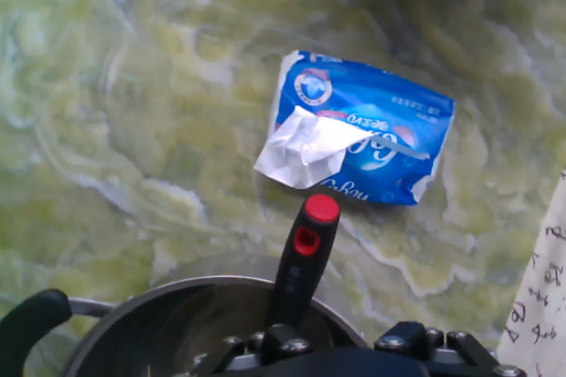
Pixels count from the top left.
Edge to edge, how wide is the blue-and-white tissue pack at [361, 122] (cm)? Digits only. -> 14.1
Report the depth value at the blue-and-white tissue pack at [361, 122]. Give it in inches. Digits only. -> 15.8
